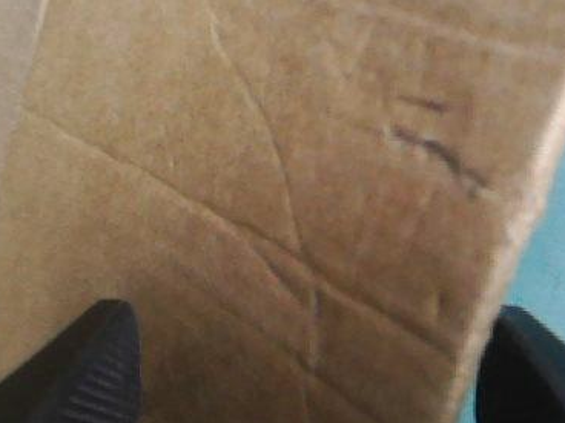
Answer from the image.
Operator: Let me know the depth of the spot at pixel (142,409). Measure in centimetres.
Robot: It's roughly 14.0 cm from the lens.
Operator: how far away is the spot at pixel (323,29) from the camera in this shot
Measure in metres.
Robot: Around 0.114 m.
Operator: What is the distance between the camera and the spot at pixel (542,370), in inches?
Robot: I'd say 3.8 in.
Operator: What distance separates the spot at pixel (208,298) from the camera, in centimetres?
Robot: It's about 12.9 cm away.
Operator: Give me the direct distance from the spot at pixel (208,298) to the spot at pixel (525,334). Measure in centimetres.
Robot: Around 5.1 cm, point to point.
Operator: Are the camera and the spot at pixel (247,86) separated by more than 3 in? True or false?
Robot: True
